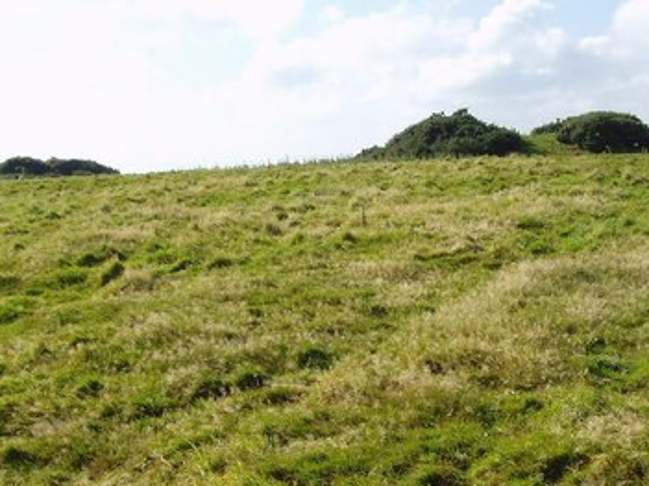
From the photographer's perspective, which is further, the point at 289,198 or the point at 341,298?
the point at 289,198

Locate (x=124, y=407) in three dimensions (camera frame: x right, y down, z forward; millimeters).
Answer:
(-3453, 2846, 14133)

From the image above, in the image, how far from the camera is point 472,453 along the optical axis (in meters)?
11.2

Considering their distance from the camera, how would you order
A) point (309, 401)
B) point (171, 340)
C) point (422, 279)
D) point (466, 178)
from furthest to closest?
point (466, 178)
point (422, 279)
point (171, 340)
point (309, 401)

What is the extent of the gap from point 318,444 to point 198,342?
5185 millimetres

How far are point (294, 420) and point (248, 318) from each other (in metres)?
5.40

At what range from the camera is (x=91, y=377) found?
1536 cm

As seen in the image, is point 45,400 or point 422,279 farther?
point 422,279

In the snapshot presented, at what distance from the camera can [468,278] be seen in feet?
66.3

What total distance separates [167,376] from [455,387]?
5334mm

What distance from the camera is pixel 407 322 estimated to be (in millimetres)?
17148

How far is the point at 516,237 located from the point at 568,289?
6.05 meters

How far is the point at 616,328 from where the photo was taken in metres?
15.6

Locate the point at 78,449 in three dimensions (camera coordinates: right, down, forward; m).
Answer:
(-3.90, 3.29, 12.91)

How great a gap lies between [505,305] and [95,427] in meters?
8.33

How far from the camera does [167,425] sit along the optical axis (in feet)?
43.8

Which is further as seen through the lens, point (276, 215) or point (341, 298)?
point (276, 215)

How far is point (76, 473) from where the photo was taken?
12.3 meters

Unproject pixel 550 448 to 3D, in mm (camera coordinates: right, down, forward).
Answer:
(2980, 2716, 10908)

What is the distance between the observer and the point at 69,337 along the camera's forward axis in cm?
1764

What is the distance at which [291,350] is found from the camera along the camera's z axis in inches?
623

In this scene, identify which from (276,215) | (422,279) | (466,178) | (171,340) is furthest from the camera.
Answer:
(466,178)

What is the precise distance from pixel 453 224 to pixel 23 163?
206 feet
